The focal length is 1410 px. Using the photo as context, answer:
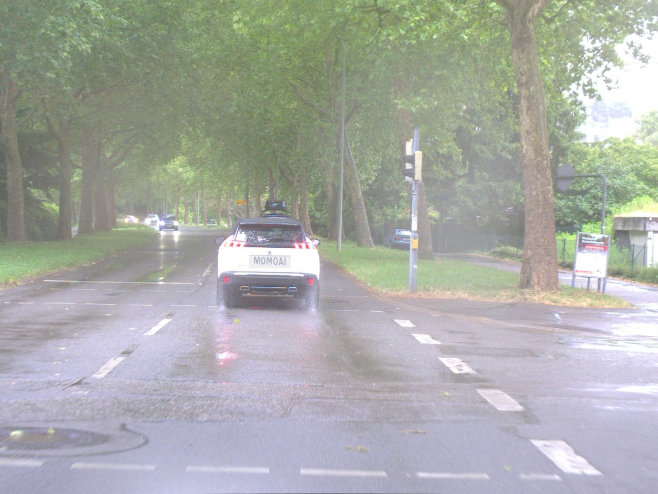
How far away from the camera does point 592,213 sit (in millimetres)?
72780

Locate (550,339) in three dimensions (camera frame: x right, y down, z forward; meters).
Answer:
(3.10, 1.29, 19.73)

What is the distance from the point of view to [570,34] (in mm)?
34807

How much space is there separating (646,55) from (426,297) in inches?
358

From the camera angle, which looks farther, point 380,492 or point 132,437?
point 132,437

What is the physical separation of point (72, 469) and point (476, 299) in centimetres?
1967

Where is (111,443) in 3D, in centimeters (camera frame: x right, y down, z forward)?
(-149, 133, 961)

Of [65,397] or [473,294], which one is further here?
[473,294]

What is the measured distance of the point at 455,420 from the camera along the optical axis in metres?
11.2

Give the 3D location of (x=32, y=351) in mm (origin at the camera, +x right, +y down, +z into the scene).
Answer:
(-3350, 1169, 15871)

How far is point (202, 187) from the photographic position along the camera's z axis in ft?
75.6

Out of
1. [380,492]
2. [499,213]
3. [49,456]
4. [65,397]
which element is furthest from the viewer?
[499,213]

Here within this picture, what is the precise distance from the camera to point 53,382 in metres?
12.9

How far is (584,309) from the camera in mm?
26090

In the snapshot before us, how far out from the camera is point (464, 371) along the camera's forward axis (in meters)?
15.0

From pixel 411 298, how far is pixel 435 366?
12.5 m

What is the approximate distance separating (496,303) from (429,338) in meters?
7.98

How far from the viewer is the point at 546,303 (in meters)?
26.6

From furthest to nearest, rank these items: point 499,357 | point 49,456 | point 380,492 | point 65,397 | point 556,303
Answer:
point 556,303, point 499,357, point 65,397, point 49,456, point 380,492

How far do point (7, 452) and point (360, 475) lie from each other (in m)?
2.30

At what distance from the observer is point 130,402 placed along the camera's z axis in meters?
11.6

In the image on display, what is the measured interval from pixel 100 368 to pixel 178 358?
1.57 m

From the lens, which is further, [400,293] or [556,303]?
[400,293]
